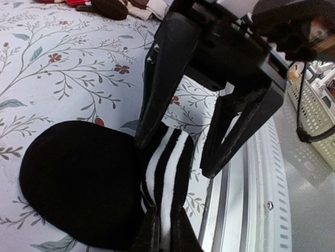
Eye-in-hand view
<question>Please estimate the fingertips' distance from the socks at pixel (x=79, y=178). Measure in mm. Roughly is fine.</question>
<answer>55 mm</answer>
